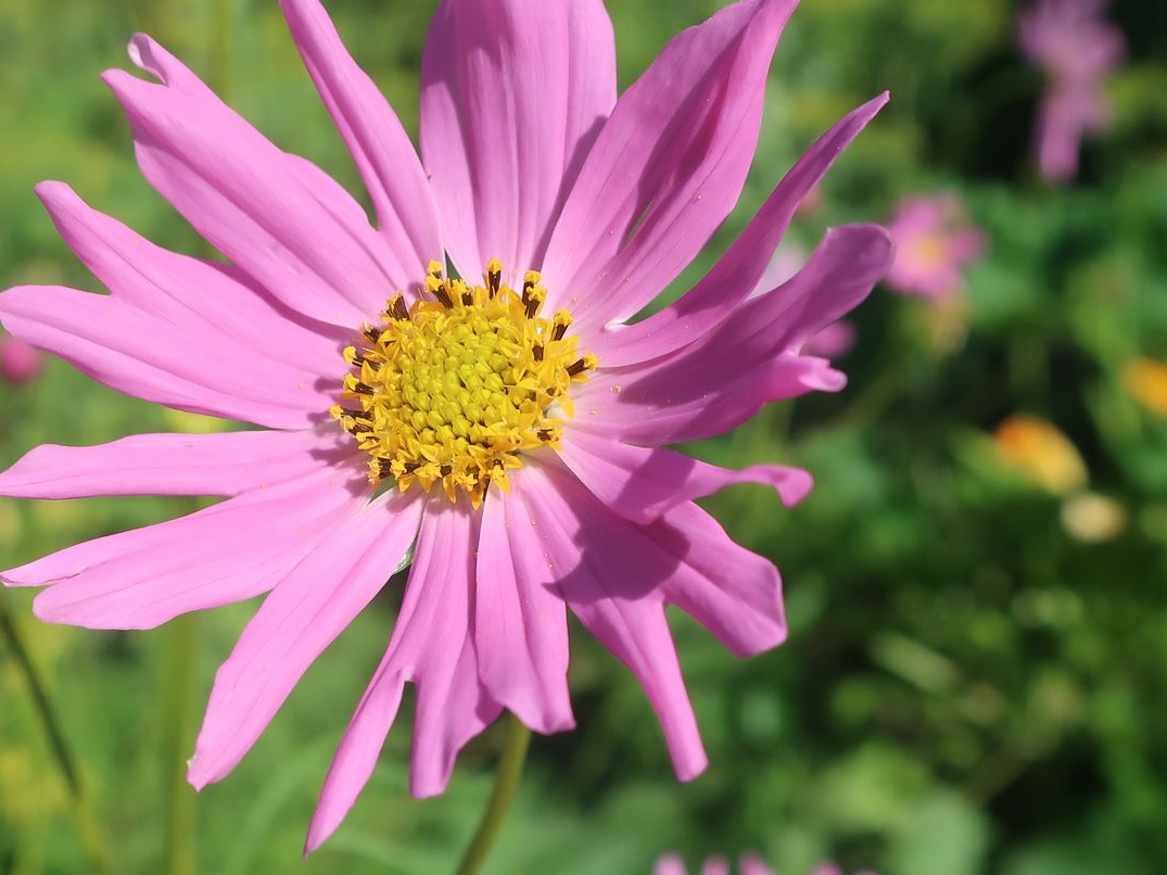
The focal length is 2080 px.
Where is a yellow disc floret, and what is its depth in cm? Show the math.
Location: (460, 382)
Edge pixels: (360, 445), (570, 318)
Apparent span = √((570 - 360)² + (445 - 318)²) = 245 px
Real span ≈ 2.0 cm
Depth = focal length · real span / apparent span = 2080 · 2.0 / 245 = 17.0 cm
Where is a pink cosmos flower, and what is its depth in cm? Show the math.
Location: (445, 362)
Edge pixels: (103, 629), (795, 4)
Apparent span = √((795 - 103)² + (629 - 4)²) = 932 px
Real span ≈ 7.0 cm
Depth = focal length · real span / apparent span = 2080 · 7.0 / 932 = 15.6 cm
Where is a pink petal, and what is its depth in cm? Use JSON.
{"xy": [512, 88], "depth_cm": 16.0}
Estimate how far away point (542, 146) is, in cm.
16.3
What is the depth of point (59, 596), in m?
0.142
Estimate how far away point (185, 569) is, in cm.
15.1
